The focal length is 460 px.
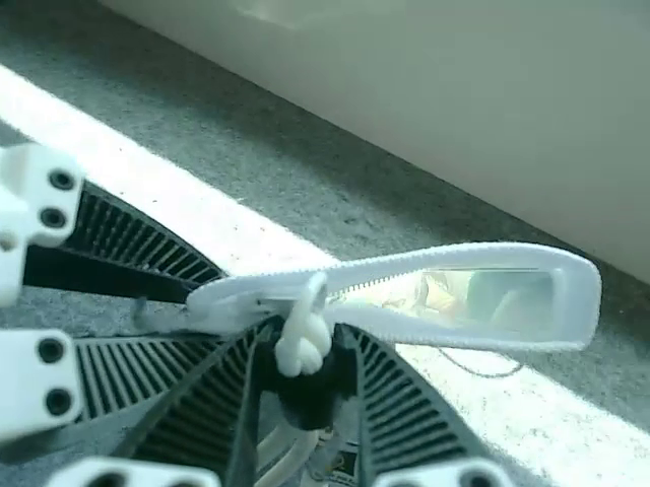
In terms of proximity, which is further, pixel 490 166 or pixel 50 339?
pixel 490 166

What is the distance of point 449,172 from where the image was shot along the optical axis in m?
0.48

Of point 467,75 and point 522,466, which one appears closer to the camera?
point 522,466

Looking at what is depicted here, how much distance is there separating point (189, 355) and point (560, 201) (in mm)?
420

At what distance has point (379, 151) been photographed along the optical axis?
498 mm

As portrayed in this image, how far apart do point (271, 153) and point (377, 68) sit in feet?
0.45

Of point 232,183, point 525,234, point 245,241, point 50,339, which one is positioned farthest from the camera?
point 525,234

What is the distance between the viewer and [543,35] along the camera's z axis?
376 millimetres

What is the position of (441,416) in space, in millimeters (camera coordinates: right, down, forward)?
(20, 32, 85)

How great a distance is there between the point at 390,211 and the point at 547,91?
0.555 feet

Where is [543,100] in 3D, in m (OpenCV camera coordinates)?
(0.182, -0.126, 0.403)

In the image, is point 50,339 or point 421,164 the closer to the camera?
point 50,339

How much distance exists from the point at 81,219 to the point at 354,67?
411 millimetres

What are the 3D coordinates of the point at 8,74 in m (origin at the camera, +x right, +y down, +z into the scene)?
(-0.309, -0.160, 0.429)

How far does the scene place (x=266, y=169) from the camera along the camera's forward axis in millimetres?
425

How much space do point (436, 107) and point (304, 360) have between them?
15.47 inches

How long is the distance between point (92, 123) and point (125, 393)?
1.254ft

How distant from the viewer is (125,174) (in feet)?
1.22

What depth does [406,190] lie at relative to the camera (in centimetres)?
45.8

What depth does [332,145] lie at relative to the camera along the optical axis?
0.48 meters

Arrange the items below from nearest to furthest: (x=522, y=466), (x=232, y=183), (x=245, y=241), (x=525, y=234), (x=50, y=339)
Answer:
(x=50, y=339)
(x=522, y=466)
(x=245, y=241)
(x=232, y=183)
(x=525, y=234)

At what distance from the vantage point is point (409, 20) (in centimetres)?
42.0

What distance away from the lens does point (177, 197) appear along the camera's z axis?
0.37 meters
